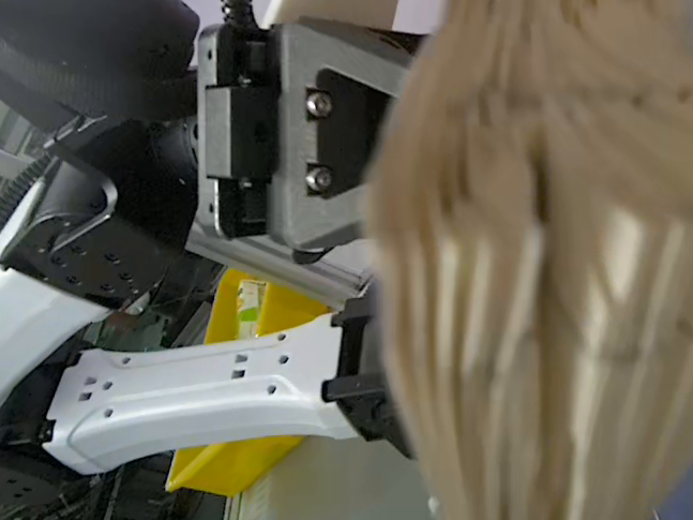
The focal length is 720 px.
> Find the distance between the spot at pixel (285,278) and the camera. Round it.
88 centimeters.
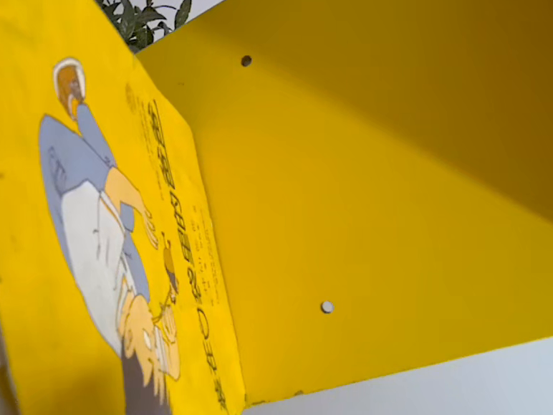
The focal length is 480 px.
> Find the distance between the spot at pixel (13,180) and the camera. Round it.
7 centimeters.
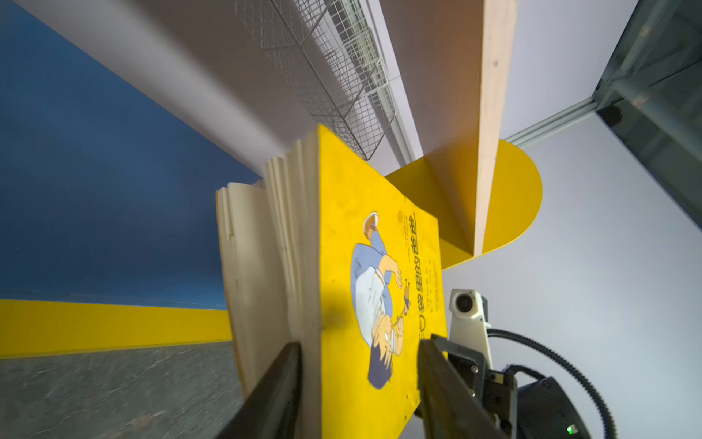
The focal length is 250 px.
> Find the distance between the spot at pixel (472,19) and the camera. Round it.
9 centimeters.
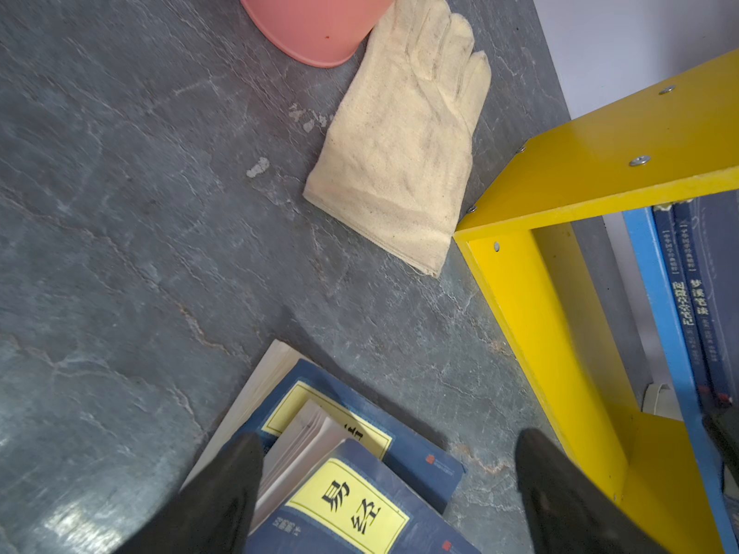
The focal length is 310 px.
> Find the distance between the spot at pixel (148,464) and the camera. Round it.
16 centimeters.
